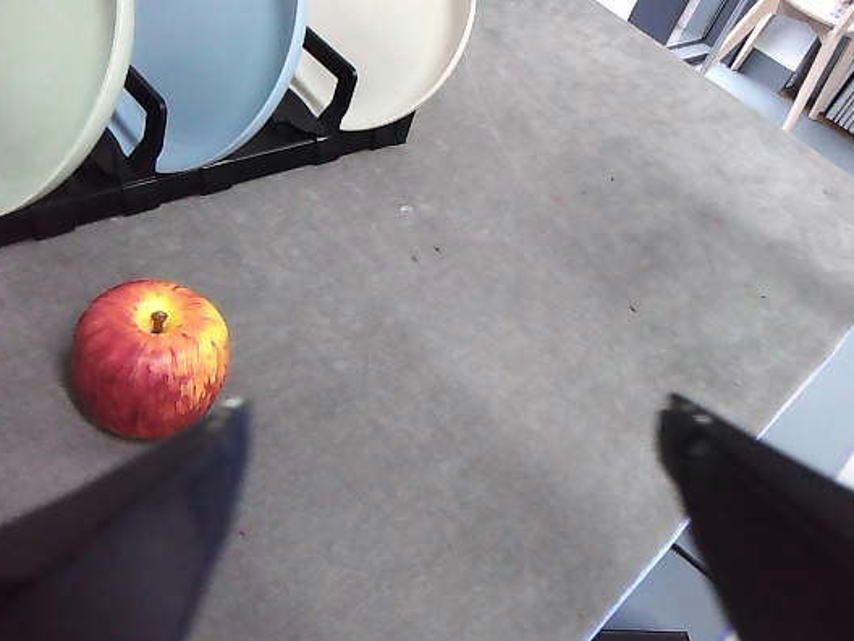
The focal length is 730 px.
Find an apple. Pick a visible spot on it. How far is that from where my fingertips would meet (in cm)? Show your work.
Where the fingertips would meet: pixel (458, 421), depth ≈ 13.3 cm
Apple: pixel (149, 356), depth ≈ 34.7 cm
Forward = object depth - fingertip depth = 34.7 - 13.3 = 21.4 cm
Right of the fingertips ≈ -14.5 cm
Down from the fingertips ≈ 1.2 cm
Straight-line distance = √(forward² + right² + down²) = √(21.4² + (-14.5)² + 1.2²) = 25.9 cm
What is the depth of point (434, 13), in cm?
59.5
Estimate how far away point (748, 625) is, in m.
0.10
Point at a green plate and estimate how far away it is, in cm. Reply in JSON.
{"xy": [18, 46], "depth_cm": 43.4}
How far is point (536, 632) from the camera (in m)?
0.37
